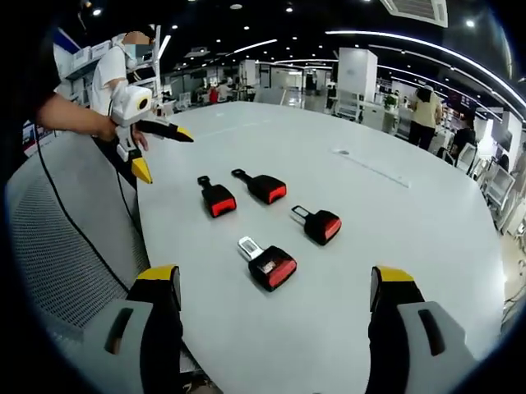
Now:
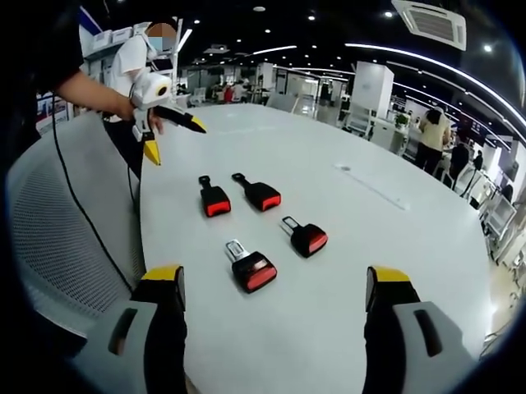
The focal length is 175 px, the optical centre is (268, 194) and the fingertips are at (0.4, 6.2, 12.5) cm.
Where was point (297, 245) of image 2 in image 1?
[312, 234]
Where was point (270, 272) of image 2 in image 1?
[290, 265]
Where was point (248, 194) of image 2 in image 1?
[251, 188]
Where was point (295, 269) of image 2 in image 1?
[314, 258]
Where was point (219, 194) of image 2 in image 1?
[222, 192]
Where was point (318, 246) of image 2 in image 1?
[333, 232]
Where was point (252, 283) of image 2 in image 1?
[273, 280]
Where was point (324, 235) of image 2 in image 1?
[337, 220]
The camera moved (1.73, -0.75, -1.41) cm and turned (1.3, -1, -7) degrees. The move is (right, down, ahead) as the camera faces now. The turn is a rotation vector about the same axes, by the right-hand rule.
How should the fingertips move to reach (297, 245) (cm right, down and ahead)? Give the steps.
Same point in image 1: (312, 234)
Lens distortion: small
Corrected for the turn = (312, 234) rotated by (-1.3, 1, 7) degrees = (310, 244)
Parallax in x = 310 - 297 = 13 px
Pixels from centre = 310 - 268 = 42 px
Depth = (focal length * move right - pixels from centre * move ahead) / parallax = (175 * 1.73 - 42 * (-1.41)) / 13 = (302.75 - (-59.22)) / 13 = 361.97 / 13 = 27.8 cm
Right of the camera ≈ 4.8 cm
Down from the camera ≈ 8.5 cm
Offset = (right, down, depth) - fingertips = (4.8, 8.5, 27.8) - (0.4, 6.2, 12.5) = (4.4, 2.3, 15.3) cm
Between the fingers? no
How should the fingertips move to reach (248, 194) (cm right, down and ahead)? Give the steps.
Same point in image 1: (251, 188)
Lens distortion: small
Corrected for the turn = (251, 188) rotated by (-1.3, 1, 7) degrees = (255, 190)
Parallax in x = 255 - 248 = 7 px, too small to triangulate
Estimated depth ≈ 37.2 cm
Right of the camera ≈ -4.4 cm
Down from the camera ≈ -0.2 cm
Offset = (right, down, depth) - fingertips = (-4.4, -0.2, 37.2) - (0.4, 6.2, 12.5) = (-4.8, -6.4, 24.7) cm
Between the fingers? no
